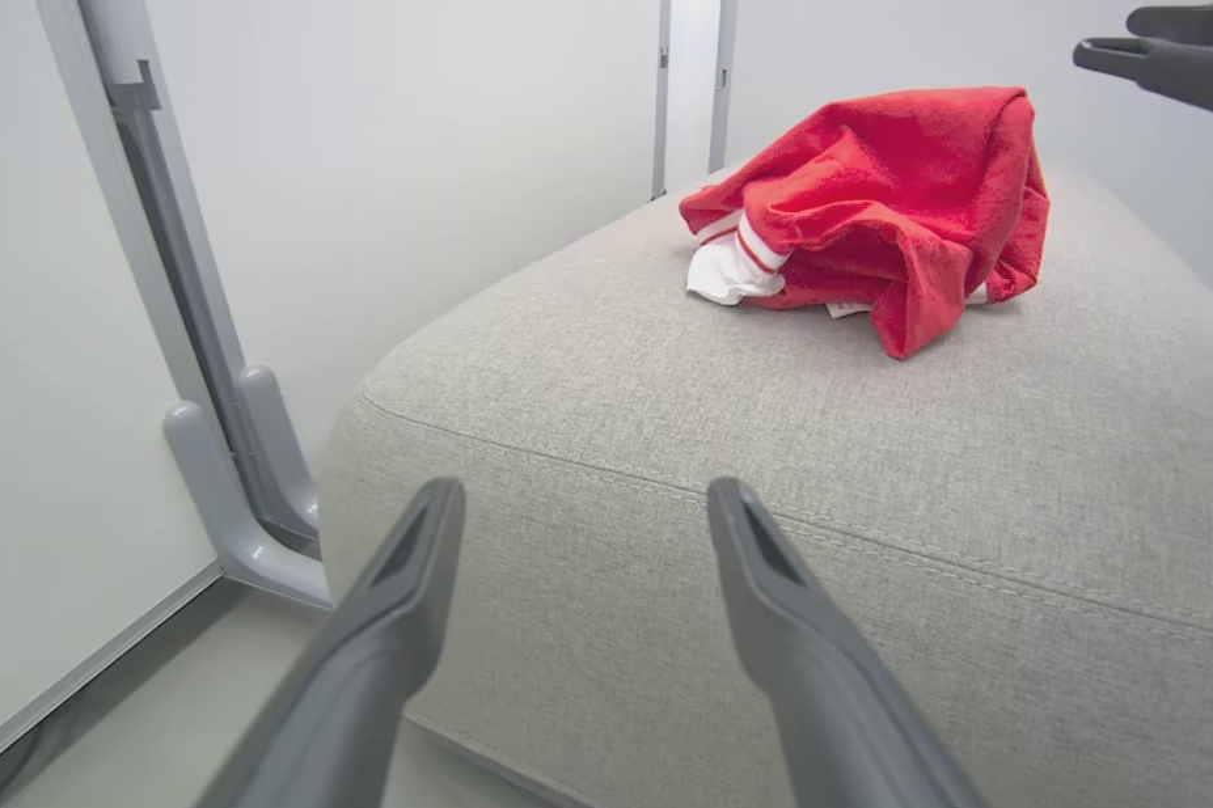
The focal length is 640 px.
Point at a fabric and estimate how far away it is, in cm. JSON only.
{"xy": [882, 214], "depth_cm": 29.8}
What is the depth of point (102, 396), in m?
0.486
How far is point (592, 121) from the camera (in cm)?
110.2
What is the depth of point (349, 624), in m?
0.077
